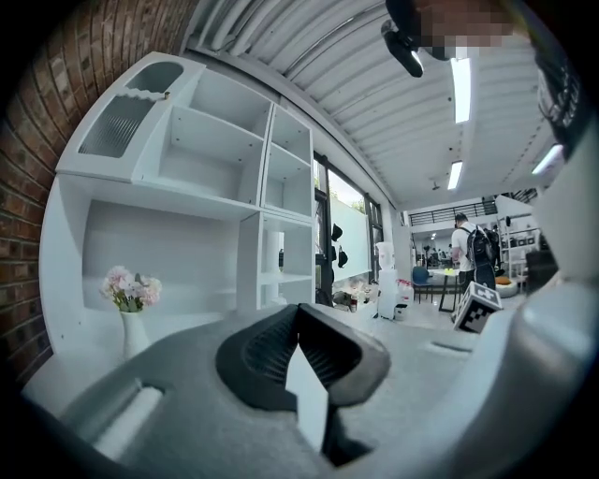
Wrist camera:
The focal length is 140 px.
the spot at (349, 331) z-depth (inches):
2.6
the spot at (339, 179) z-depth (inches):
92.4
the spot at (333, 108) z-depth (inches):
54.1
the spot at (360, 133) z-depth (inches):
68.1
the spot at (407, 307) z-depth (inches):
73.8
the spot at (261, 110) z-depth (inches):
24.3
